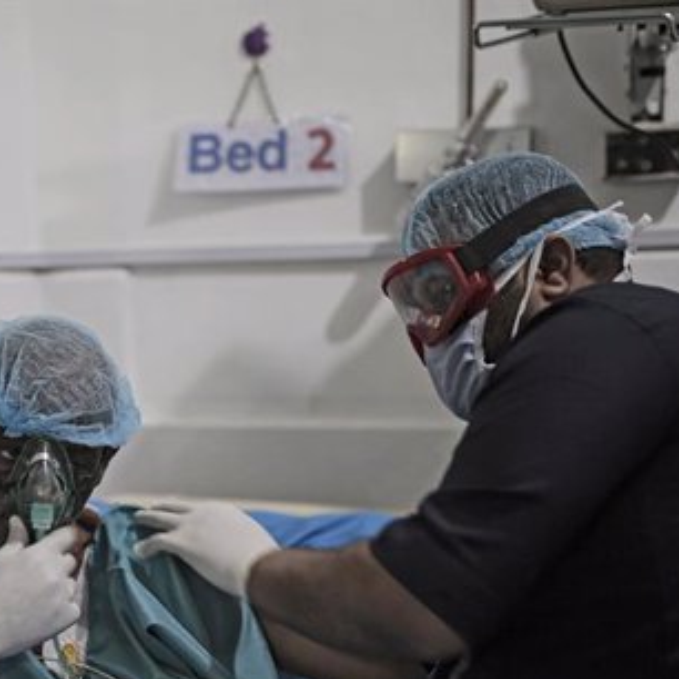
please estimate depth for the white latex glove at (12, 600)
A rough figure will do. 180 centimeters
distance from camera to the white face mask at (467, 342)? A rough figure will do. 183 centimeters
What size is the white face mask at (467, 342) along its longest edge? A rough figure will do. 25 centimeters
